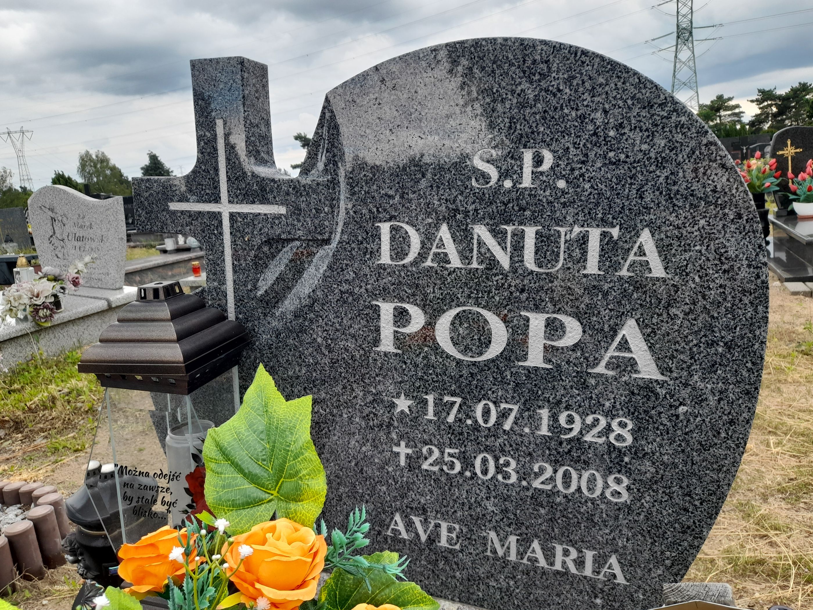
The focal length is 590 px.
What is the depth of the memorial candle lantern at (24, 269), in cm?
375.0
